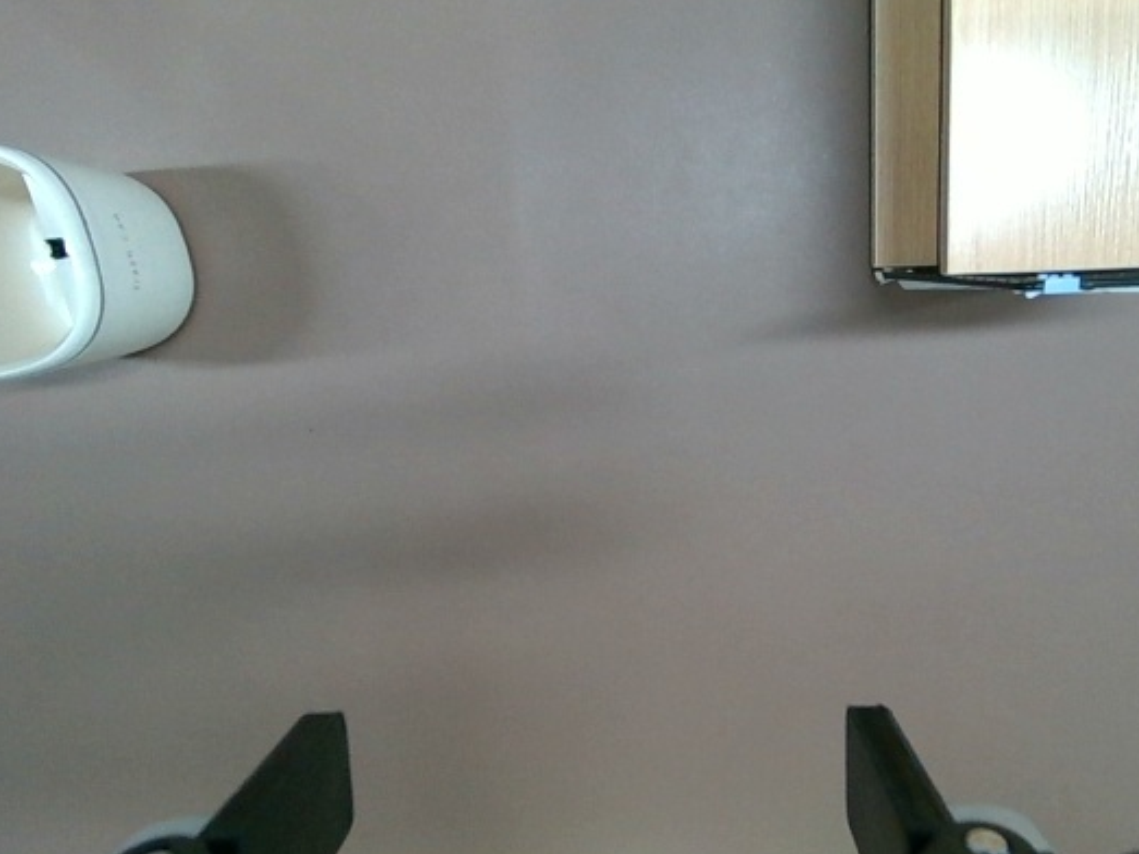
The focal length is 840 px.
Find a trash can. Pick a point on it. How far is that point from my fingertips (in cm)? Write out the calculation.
Where the fingertips would meet: at (606, 701), depth ≈ 15.5 cm
Trash can: at (70, 258), depth ≈ 47.2 cm
Forward = object depth − fingertip depth = 47.2 − 15.5 = 31.7 cm
Right of the fingertips ≈ -32.4 cm
Down from the fingertips ≈ -14.2 cm
Straight-line distance = √(forward² + right² + down²) = √(31.7² + (-32.4)² + (-14.2)²) = 47.5 cm
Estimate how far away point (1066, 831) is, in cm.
69.5
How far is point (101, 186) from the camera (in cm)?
51.5
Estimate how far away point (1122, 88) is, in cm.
44.3
